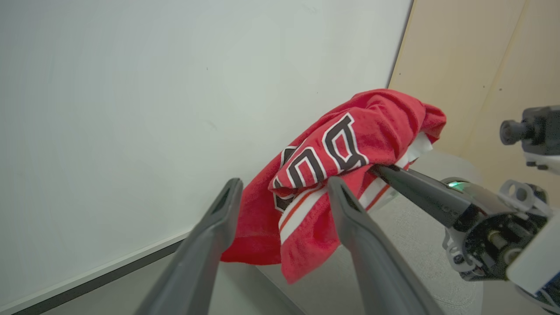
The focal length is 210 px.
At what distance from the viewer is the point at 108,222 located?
54.4 centimetres

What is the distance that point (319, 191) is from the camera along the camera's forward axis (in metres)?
0.150

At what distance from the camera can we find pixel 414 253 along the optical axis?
0.411 meters

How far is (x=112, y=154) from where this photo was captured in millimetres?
498

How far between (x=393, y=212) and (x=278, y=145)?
1.787 feet

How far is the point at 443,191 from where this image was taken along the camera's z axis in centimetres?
15.6

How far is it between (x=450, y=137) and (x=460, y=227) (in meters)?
1.532

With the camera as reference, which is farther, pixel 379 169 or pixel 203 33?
pixel 203 33

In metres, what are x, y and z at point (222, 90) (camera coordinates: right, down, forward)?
(-0.180, -0.237, 0.651)

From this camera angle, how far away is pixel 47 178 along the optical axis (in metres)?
0.423

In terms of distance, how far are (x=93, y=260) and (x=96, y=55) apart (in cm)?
51.3

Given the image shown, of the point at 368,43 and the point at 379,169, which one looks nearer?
the point at 379,169

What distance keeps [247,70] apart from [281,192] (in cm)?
63.5

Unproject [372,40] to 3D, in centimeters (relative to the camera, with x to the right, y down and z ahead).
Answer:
(52.6, -73.2, 121.1)

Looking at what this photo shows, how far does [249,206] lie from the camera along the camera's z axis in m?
0.177

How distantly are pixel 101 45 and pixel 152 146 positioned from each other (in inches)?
9.63

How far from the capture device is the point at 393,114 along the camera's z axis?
159 millimetres

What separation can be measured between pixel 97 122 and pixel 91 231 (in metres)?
0.278

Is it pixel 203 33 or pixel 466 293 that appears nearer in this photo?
pixel 466 293

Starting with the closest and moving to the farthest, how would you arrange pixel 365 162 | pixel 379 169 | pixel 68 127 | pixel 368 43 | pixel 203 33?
pixel 365 162
pixel 379 169
pixel 68 127
pixel 203 33
pixel 368 43

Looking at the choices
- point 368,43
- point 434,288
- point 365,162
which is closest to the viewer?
point 365,162

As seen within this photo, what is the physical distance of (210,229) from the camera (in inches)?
3.07

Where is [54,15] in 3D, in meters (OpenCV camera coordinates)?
(-0.410, -0.275, 0.350)
